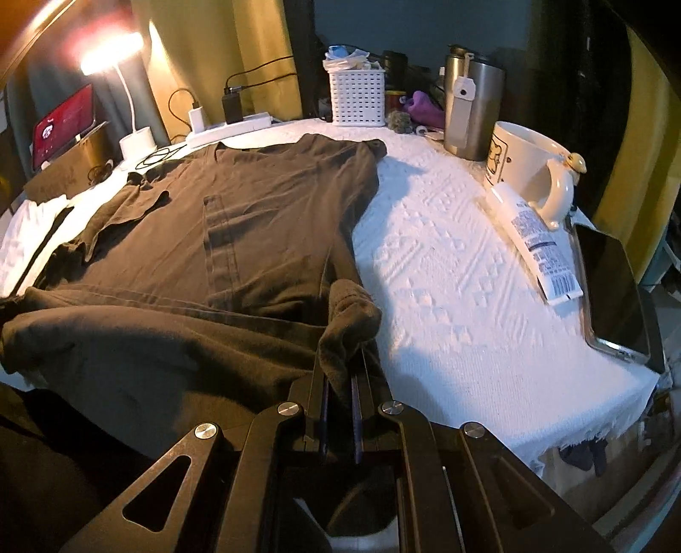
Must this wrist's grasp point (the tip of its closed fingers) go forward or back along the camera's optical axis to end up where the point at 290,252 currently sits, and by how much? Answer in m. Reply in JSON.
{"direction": "forward", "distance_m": 0.060}

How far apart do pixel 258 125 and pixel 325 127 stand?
0.500 feet

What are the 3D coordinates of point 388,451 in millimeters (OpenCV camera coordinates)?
(14, 45, 63)

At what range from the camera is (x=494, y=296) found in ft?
0.520

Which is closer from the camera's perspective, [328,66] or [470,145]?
[470,145]

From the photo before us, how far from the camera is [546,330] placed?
0.137 meters

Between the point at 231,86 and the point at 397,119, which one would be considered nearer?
the point at 397,119

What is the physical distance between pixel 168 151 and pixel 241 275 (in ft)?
1.663

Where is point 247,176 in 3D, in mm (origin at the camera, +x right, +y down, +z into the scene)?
(-110, -142, 285)

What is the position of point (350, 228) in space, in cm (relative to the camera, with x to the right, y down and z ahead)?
(1.1, -5.1, 20.6)

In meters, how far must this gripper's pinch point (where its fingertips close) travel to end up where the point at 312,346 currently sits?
0.018

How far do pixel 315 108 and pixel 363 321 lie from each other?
546 mm

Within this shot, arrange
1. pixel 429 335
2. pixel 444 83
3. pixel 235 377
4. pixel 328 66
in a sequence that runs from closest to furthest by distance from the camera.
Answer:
pixel 235 377
pixel 429 335
pixel 444 83
pixel 328 66

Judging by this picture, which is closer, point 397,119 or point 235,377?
point 235,377

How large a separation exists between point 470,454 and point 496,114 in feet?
1.256

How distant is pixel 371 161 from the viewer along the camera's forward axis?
25.5 centimetres

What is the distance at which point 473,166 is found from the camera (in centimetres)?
29.3

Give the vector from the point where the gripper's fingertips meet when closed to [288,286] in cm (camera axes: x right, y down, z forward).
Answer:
(-3.3, -4.0, 3.9)

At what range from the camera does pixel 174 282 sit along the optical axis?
0.182 metres

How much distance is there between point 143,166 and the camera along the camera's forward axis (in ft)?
1.337

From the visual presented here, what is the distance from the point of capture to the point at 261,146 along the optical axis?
374mm

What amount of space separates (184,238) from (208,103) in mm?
447

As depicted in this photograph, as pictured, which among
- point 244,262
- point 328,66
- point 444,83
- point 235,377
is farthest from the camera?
point 328,66

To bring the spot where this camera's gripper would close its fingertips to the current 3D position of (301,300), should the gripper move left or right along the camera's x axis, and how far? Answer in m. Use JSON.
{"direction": "left", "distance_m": 0.023}

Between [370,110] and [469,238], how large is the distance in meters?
0.341

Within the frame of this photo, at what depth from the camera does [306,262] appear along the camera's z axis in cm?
17.9

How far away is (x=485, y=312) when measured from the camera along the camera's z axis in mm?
152
